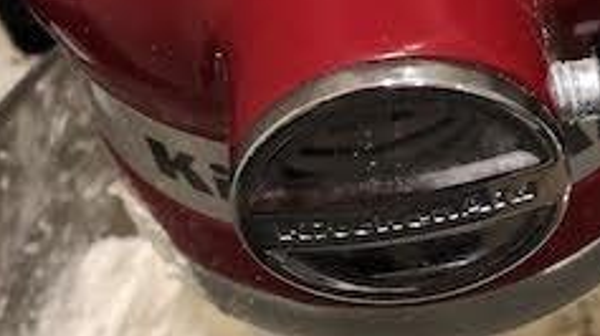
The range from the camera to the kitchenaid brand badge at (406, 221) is 42.3 centimetres.
